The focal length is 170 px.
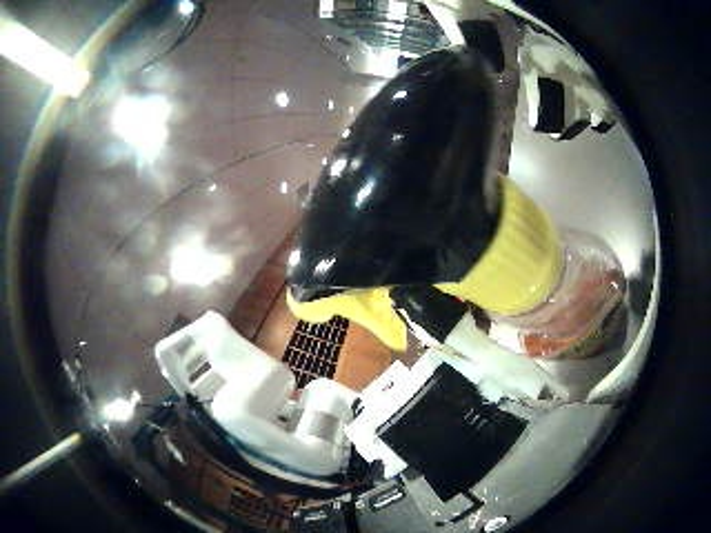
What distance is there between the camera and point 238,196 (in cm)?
214.0

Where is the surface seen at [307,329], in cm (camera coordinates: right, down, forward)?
(-79.4, 115.5, 276.5)

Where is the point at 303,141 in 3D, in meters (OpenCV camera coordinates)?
(-1.067, -2.588, 3.023)

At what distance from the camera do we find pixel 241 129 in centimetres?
163.8

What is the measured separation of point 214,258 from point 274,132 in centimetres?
225.2

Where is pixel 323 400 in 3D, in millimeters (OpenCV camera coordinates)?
(-48, 220, 221)

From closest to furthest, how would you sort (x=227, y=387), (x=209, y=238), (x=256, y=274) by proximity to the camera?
(x=227, y=387)
(x=209, y=238)
(x=256, y=274)

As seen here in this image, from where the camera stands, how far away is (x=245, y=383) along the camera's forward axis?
19.6 cm

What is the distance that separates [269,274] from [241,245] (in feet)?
2.921

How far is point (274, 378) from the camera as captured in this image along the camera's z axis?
0.229 metres

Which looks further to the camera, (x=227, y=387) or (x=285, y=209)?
(x=285, y=209)

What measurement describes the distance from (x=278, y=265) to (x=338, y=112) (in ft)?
14.084

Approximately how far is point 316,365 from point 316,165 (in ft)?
14.493

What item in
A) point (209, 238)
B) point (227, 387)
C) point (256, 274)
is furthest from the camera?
point (256, 274)

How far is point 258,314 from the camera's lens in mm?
2656

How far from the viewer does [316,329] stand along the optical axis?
2.790 metres

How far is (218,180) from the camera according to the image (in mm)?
1702

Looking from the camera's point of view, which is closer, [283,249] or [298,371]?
[298,371]

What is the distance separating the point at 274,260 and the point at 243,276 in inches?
31.38

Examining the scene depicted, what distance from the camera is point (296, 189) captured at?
3562 mm

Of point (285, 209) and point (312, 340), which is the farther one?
point (285, 209)

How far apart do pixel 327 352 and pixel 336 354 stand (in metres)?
0.152

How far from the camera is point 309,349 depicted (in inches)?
100.69
